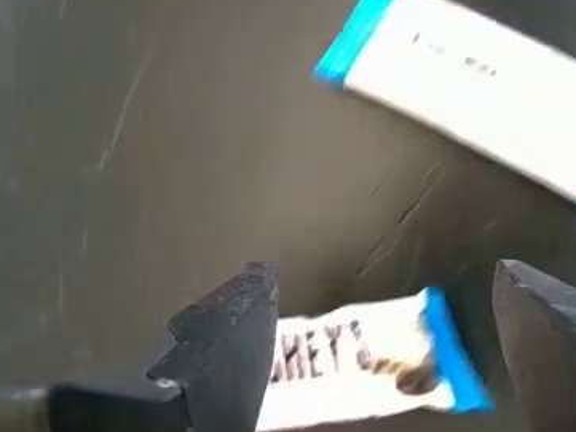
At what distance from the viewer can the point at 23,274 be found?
0.178 m

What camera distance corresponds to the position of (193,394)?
0.066 meters

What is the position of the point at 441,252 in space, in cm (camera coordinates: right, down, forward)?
(4.4, 1.0, 14.5)

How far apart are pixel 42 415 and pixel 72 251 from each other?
14.4 cm

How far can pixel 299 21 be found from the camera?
0.515 ft

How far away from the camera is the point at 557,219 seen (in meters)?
0.138

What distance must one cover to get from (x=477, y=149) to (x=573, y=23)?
0.148ft

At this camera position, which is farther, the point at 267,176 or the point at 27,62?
the point at 27,62

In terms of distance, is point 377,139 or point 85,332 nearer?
point 377,139

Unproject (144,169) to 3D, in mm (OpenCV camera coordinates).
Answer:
(-46, -15, 168)

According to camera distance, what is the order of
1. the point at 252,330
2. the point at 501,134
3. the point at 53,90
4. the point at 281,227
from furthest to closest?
the point at 53,90 → the point at 281,227 → the point at 501,134 → the point at 252,330

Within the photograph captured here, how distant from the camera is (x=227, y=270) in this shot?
0.161m

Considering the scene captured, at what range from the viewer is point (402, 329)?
142 millimetres

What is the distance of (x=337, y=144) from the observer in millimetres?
153

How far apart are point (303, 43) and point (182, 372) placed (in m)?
0.118

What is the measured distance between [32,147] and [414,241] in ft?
0.425

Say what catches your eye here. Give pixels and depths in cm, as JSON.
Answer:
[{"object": "bar", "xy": [355, 377], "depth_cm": 14.2}]

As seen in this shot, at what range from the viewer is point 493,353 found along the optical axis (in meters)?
0.141
